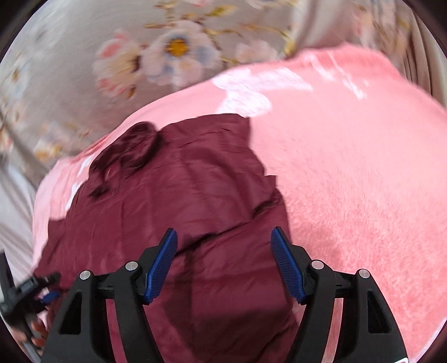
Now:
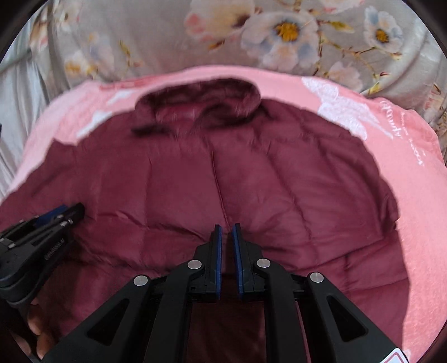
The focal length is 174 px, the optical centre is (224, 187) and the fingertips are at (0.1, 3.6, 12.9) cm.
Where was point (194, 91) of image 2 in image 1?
[118, 147]
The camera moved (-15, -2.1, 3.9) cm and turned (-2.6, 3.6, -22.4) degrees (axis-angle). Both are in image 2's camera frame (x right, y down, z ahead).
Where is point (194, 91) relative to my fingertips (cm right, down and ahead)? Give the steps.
Match in image 1: (118, 147)
Lens distortion: too large to triangulate
Estimated depth: about 28.1 cm
Right of the camera: about -5.6 cm
Down from the camera: about -17.7 cm
Offset = (right, down, depth) - fingertips = (-5.6, -17.7, 28.1) - (0.1, 3.6, 12.9) = (-5.7, -21.3, 15.2) cm
Would closing now pinch that exact spot? no
